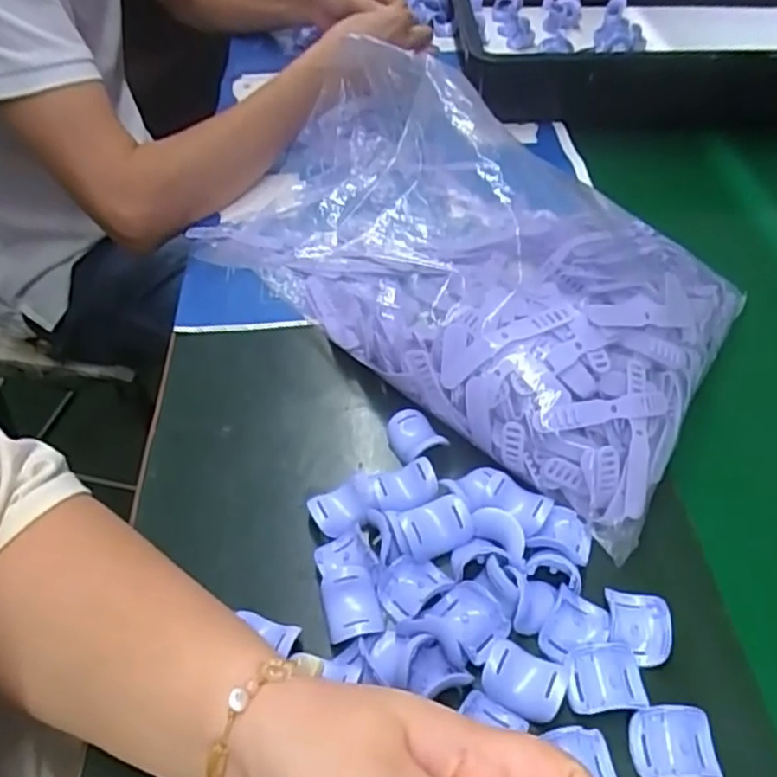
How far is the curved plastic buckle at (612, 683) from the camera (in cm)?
33.9
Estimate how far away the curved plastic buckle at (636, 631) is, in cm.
35.6
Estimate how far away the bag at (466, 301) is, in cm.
49.7
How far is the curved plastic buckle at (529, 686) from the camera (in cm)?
33.7
